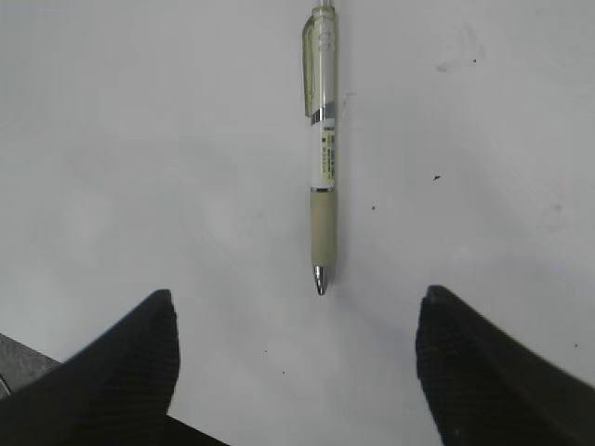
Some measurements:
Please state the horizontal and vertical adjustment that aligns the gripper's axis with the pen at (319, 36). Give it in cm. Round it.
Right by 1 centimeter and up by 6 centimeters
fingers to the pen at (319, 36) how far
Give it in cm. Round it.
Roughly 14 centimeters
